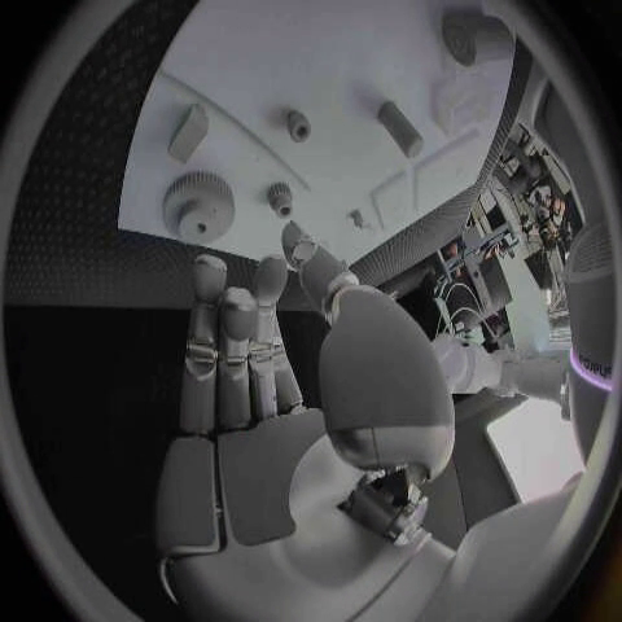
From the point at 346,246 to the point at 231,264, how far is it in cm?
19.6

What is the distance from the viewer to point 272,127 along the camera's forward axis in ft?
0.277

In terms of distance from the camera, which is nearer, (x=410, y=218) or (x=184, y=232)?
(x=184, y=232)

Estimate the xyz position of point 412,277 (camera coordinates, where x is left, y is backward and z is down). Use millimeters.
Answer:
(-889, -1297, -221)

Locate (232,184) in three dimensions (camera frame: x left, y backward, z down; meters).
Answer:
(0.060, -0.121, -0.082)

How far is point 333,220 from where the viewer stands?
8.68 inches

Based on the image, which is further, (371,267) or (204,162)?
(371,267)

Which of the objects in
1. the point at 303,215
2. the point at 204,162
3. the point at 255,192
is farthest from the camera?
the point at 303,215

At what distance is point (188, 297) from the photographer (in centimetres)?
24.8

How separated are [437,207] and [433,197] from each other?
0.061 m

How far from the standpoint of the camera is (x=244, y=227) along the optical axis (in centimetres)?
17.1

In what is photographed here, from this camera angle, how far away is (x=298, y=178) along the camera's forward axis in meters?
0.142

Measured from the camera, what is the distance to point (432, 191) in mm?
217

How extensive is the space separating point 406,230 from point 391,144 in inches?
9.69

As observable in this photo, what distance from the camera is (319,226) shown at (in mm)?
220

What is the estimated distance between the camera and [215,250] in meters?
0.182

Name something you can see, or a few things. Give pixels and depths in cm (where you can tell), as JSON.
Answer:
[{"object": "small gear", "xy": [279, 196], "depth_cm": 14.4}, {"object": "large gear", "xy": [198, 204], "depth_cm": 10.5}, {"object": "block", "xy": [188, 131]}]

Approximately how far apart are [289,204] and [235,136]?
70mm
